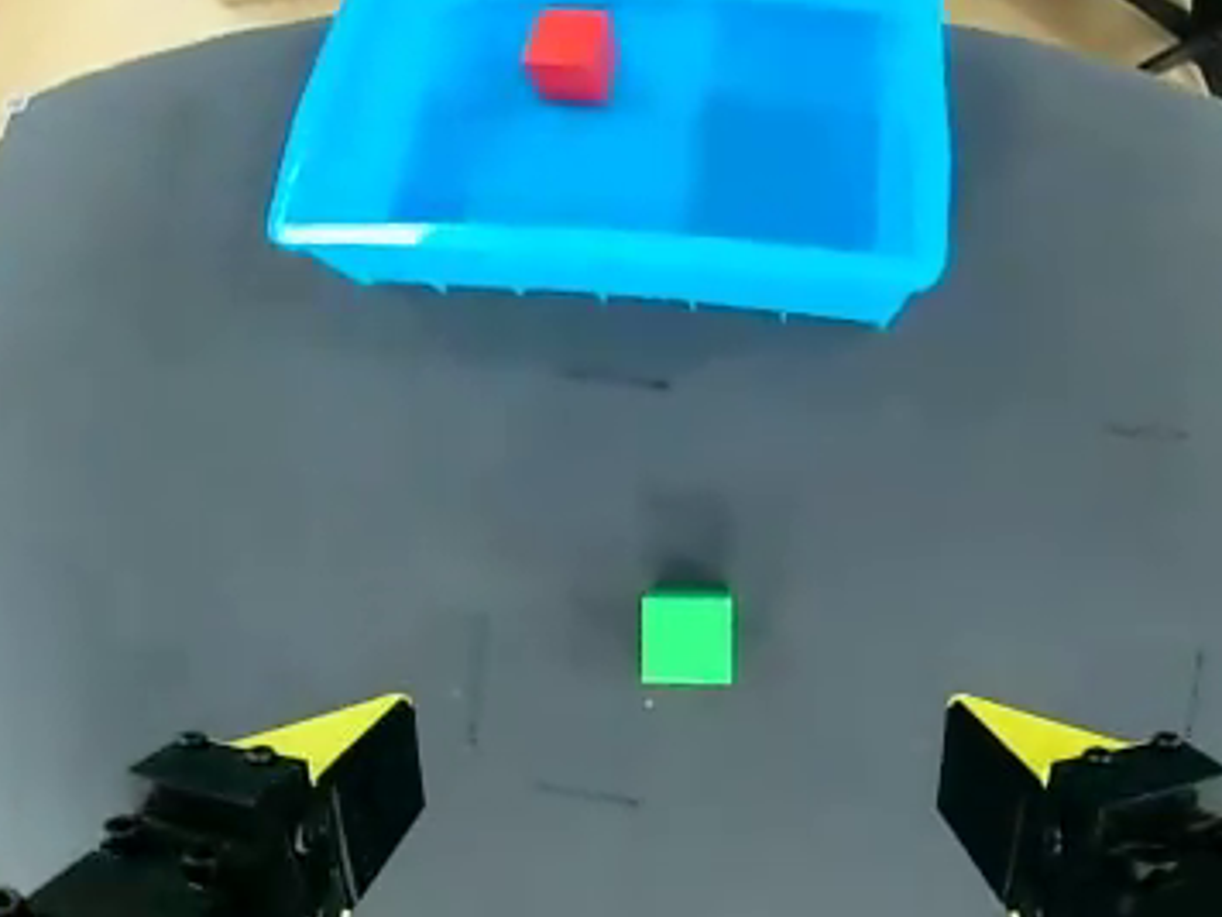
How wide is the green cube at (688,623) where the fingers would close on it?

2.9 cm.

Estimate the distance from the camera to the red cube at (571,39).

25.0 cm.

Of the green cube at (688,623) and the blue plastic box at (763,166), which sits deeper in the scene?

The blue plastic box.

